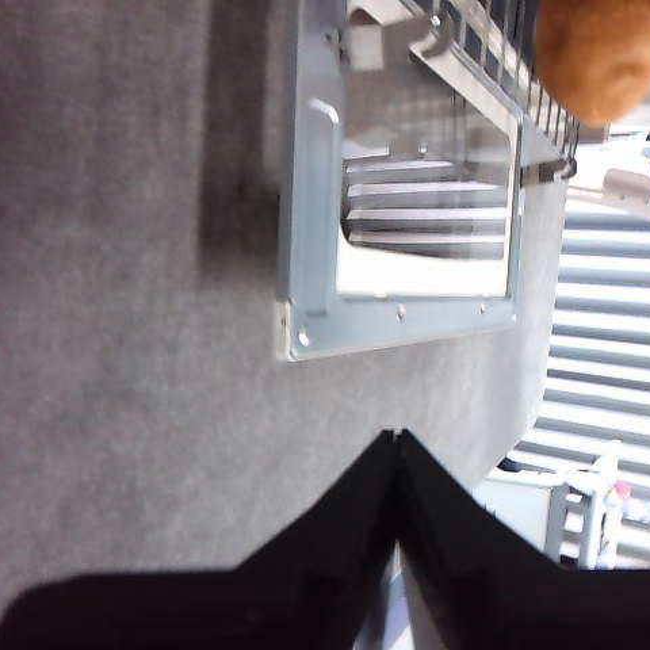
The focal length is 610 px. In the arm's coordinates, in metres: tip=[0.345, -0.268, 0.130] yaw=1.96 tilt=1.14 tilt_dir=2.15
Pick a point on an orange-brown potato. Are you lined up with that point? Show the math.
Orange-brown potato: at (601, 56)
Where the gripper would land if lowered vertically: (27, 403)
Offset right in the image ≈ 0.187 m
Offset up in the image ≈ 0.115 m
Image right, in the arm's axes = (cos(yaw), sin(yaw)) = (cos(1.96), sin(1.96)) = (-0.379, 0.925)
Image up, in the arm's axes = (-sin(yaw), cos(yaw)) = (-0.925, -0.379)
Move = offset right · image right + offset up · image up = 0.187 · (-0.379, 0.925) + 0.115 · (-0.925, -0.379) = (-0.177, 0.129) m
Target = tip + move = (0.345, -0.268) + (-0.177, 0.129) = (0.168, -0.139) m
Distance to move = √((-0.177)² + 0.129²) = 0.219 m
Lined up (within 0.02 m)? 0.219 ≥ 0.02, so no
